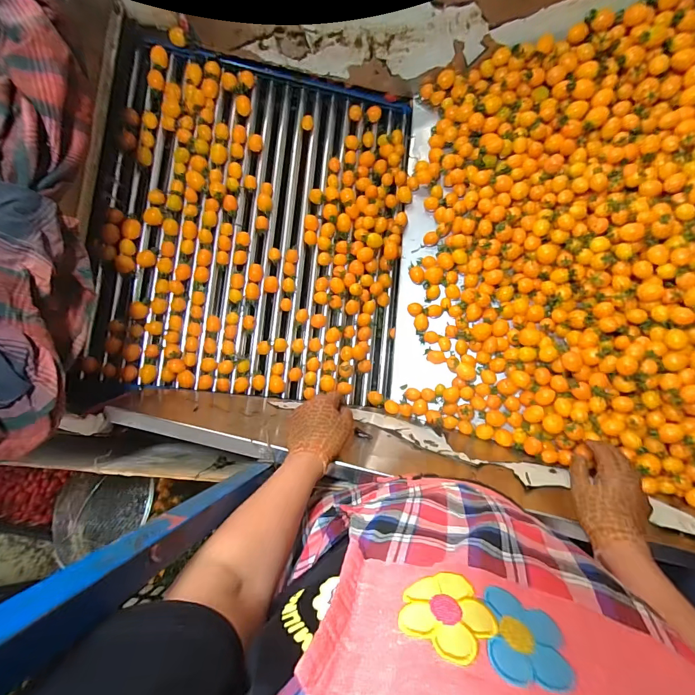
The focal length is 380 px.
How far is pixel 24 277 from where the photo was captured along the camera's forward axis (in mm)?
412

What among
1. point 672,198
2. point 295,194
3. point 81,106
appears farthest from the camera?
point 295,194

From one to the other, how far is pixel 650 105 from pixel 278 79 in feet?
2.15

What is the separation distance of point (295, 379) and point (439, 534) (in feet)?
1.66

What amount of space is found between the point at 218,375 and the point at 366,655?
592mm

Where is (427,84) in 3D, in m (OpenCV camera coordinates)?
(0.154, -0.508, 0.734)

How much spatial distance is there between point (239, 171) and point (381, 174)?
280 millimetres

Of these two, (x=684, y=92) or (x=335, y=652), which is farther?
(x=684, y=92)

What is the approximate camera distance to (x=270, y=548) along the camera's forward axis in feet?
1.10

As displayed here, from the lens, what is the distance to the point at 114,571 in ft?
0.69

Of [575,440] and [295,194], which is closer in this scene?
[575,440]

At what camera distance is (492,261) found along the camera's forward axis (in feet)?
2.15

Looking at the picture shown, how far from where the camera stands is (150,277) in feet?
2.21

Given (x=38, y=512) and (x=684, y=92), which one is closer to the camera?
(x=684, y=92)

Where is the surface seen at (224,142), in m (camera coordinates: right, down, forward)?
(-0.230, -0.385, 0.713)

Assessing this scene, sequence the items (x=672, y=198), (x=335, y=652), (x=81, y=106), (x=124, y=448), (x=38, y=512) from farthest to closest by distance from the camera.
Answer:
(x=38, y=512) → (x=124, y=448) → (x=672, y=198) → (x=81, y=106) → (x=335, y=652)

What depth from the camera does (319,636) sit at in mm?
156

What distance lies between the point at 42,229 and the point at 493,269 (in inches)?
25.21

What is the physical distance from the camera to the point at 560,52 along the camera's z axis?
0.65 meters

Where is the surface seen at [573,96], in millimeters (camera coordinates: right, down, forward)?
(379, -422, 639)

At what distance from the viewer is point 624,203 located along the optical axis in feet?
1.95

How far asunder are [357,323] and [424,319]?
0.437 ft

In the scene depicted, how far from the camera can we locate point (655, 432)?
1.793ft
